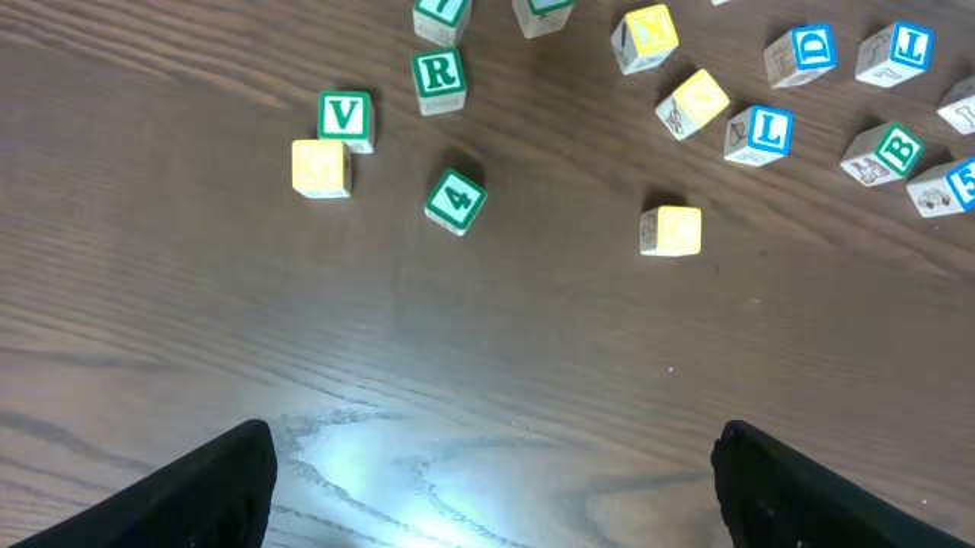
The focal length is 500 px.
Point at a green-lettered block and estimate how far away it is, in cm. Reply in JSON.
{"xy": [459, 197], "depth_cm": 30.7}
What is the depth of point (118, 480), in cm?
30.9
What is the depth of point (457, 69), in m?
0.310
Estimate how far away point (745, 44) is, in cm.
36.3
